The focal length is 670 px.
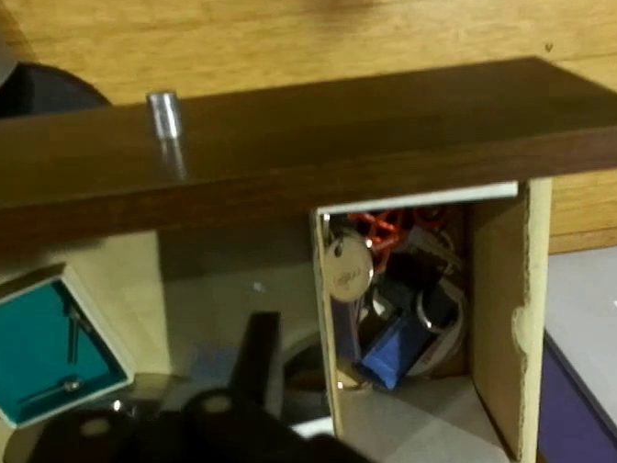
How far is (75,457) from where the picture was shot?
0.100 m

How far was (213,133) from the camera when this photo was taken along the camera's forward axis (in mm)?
263

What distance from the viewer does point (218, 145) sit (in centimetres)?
24.8

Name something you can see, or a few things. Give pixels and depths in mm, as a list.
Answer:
- small white drawer (499,325): 318 mm
- top drawer (339,132): 246 mm

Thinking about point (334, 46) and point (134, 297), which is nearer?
point (134, 297)

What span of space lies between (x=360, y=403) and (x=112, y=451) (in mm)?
270

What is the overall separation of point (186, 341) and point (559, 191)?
1254 mm

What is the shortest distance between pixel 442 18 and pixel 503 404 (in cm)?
107.5

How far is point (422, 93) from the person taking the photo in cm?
28.6

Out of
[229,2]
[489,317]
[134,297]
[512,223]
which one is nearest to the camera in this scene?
[512,223]

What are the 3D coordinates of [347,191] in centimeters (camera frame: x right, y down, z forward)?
(1.3, -1.3, 22.1)

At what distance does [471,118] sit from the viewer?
24.4 centimetres

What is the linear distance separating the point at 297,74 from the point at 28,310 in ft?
3.338

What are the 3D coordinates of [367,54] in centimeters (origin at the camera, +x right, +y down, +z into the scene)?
(11.3, -33.4, 129.2)

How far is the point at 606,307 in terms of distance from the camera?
1.286 meters

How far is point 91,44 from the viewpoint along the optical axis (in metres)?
1.240

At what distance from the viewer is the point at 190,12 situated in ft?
4.042

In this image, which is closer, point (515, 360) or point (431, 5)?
point (515, 360)
